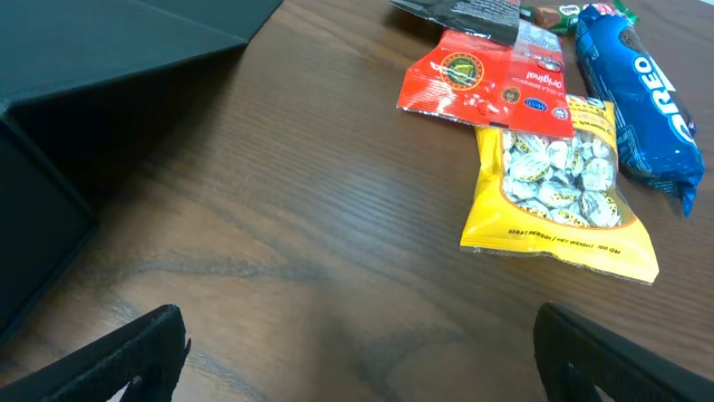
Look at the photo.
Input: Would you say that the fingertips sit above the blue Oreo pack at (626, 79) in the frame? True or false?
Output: false
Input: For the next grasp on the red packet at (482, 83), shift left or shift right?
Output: right
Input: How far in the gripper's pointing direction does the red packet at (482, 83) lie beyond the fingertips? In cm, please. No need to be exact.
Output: roughly 18 centimetres
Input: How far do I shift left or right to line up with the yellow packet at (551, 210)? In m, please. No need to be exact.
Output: 0.11 metres right
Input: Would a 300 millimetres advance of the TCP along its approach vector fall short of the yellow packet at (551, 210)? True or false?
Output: false
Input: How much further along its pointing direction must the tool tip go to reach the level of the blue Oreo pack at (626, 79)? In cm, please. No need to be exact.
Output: roughly 22 centimetres
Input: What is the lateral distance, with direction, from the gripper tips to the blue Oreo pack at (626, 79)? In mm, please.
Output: 209 millimetres right
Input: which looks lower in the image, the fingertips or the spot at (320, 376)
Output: the spot at (320, 376)
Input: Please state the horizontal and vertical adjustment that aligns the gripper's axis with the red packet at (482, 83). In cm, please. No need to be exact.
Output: 8 centimetres right, then 4 centimetres up
